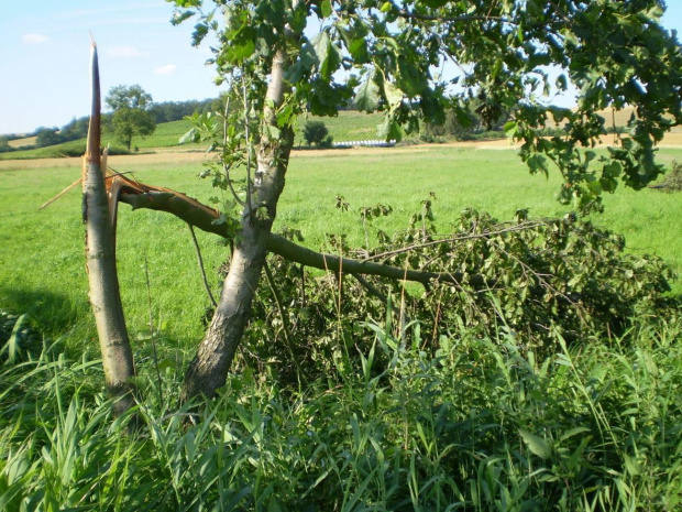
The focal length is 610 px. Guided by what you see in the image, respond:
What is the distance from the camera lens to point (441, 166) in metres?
32.9

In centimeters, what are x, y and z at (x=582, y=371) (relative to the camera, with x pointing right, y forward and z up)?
(151, 380, -72)

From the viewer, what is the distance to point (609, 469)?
2729 millimetres

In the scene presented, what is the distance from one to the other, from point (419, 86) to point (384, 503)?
163 centimetres

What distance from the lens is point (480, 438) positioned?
292cm

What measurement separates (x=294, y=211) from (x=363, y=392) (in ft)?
40.0

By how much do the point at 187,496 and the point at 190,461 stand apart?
5.2 inches

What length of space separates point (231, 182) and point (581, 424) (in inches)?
92.1

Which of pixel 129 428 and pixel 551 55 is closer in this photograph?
pixel 129 428

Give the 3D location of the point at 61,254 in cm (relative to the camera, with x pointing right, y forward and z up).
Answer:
(-530, 1152, 2)

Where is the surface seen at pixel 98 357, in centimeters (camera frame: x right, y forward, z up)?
(-188, 471, -78)

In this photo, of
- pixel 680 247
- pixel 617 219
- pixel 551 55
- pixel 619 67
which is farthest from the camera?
pixel 617 219

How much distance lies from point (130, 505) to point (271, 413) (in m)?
1.28

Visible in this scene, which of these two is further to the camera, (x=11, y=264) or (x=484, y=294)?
(x=11, y=264)

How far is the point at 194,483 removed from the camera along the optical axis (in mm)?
2402

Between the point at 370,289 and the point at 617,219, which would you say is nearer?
the point at 370,289

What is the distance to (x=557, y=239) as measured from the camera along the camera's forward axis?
19.4 feet

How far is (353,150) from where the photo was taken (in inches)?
1880

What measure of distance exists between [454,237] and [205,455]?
11.3ft

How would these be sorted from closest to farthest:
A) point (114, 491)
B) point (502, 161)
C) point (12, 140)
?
point (114, 491) → point (502, 161) → point (12, 140)

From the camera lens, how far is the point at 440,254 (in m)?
5.49

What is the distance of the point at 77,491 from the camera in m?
2.13

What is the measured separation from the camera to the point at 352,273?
488 centimetres
